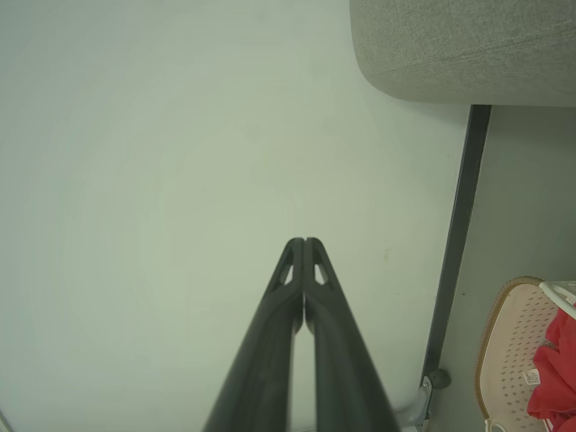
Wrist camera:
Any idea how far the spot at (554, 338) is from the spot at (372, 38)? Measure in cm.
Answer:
About 53.5 cm, straight-line.
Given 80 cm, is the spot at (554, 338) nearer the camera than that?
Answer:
Yes
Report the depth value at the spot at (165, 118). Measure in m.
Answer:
The camera is 0.563 m from the spot at (165, 118).
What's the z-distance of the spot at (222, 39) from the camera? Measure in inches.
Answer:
20.6 in.
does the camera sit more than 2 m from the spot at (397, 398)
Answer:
No
